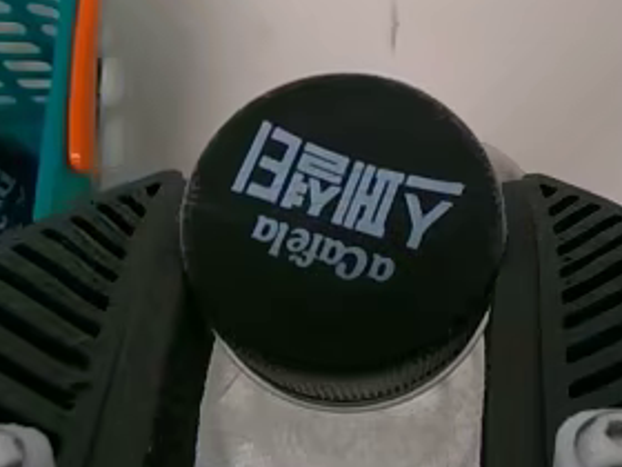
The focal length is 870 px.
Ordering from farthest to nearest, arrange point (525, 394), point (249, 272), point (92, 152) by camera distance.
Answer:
point (92, 152) > point (249, 272) > point (525, 394)

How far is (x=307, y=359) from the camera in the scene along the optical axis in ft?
0.334

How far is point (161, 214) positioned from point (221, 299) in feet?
0.057

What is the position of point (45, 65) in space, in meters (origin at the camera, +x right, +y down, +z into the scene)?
(-0.138, -0.089, 0.464)

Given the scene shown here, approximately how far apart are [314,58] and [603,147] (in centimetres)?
13.0

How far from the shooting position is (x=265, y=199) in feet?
0.353

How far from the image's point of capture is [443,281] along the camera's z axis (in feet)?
0.336

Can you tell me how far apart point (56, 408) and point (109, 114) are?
1.006ft

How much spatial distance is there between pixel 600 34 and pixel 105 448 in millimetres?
336

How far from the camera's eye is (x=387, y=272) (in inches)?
4.06

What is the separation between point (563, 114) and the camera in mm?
359

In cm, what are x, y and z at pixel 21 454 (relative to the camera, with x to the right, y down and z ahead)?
(-2.2, 1.7, 7.3)

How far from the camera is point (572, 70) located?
1.192 ft

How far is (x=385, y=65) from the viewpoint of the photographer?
0.372 metres

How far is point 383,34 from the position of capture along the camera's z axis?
376mm

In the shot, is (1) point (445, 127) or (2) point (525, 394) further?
(1) point (445, 127)

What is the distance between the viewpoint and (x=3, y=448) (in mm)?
73

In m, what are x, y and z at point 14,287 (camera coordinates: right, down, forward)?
(-0.034, 0.006, 0.105)

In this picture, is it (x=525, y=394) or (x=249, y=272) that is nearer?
(x=525, y=394)

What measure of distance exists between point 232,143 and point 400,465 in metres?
0.047

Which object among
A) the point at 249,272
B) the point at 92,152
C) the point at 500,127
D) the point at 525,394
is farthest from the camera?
the point at 500,127

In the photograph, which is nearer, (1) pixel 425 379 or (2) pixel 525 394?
(2) pixel 525 394
